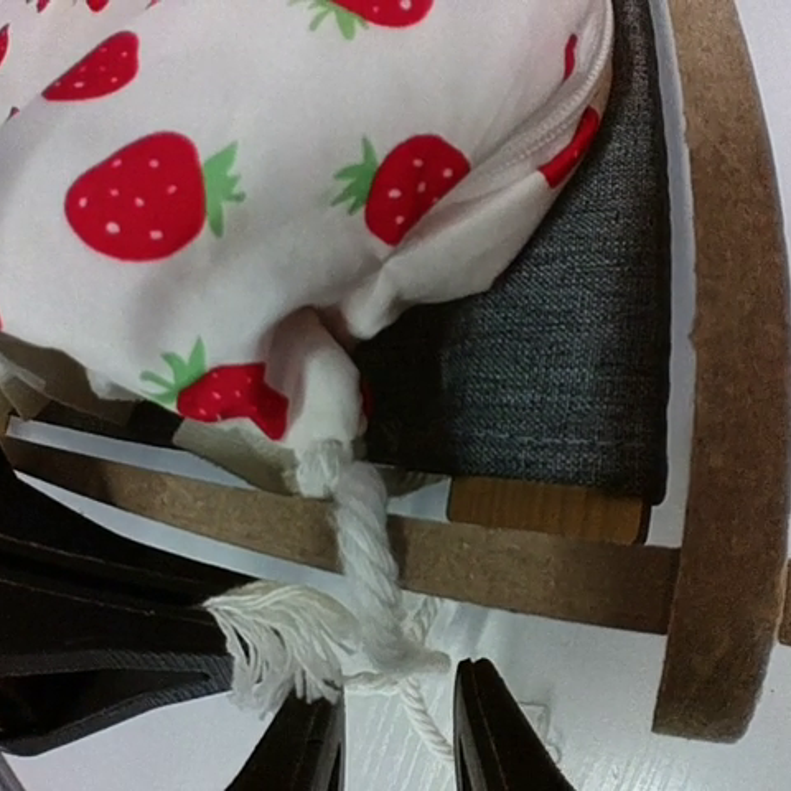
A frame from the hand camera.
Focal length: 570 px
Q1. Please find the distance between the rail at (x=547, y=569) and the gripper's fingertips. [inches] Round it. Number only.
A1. 2

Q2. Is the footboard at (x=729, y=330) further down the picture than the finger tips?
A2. no

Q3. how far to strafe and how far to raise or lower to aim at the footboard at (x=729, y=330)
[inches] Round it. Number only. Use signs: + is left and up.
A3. -1, 3

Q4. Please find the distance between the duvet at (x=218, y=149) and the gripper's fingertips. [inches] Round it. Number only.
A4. 4

